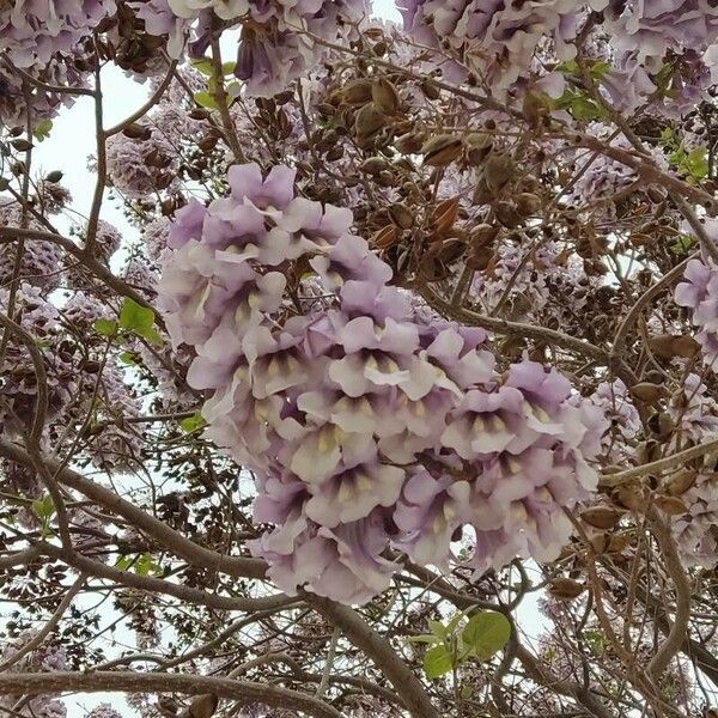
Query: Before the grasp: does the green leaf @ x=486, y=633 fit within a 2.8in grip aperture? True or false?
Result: true
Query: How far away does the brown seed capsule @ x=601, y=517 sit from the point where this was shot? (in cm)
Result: 93.0cm
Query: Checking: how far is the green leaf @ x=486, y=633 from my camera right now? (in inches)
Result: 43.2in
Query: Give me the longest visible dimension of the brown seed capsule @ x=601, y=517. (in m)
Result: 0.028m
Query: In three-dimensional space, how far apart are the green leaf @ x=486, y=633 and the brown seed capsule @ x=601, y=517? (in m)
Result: 0.214m
